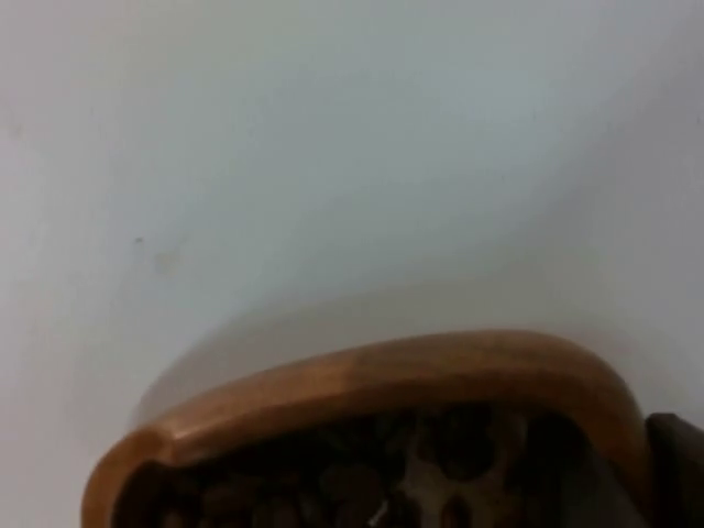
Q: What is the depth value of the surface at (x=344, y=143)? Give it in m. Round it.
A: 0.12 meters
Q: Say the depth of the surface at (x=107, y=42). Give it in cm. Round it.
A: 12 centimeters
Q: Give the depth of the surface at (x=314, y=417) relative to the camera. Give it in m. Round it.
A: 0.11 meters
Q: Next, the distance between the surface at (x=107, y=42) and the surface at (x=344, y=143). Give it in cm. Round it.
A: 5 centimeters
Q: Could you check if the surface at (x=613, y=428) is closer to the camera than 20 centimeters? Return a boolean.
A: true
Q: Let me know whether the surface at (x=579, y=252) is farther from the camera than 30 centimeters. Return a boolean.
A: false
